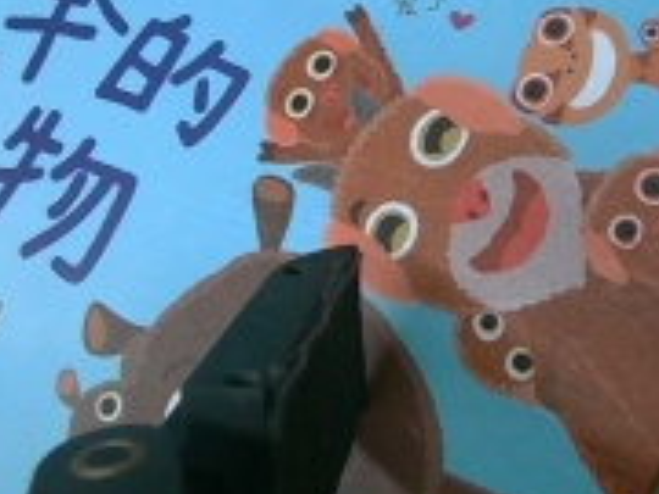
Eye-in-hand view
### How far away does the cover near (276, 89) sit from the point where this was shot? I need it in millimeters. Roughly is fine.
around 133mm

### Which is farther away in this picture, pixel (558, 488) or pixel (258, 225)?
pixel (258, 225)

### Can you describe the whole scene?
A dark gripper reaches in from the bottom of the view over a brightly illustrated surface that looks like a children's book cover. The picture shows smiling brown cartoon animals on a light blue background, including a large one with horns and a grey muzzle. Large dark blue Chinese characters are printed at the upper left.

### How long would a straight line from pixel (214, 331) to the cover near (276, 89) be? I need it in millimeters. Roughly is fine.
around 40mm

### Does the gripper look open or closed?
The gripper looks closed, with no visible gap between its dark fingers.

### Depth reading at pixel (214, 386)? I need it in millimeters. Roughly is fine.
around 71mm

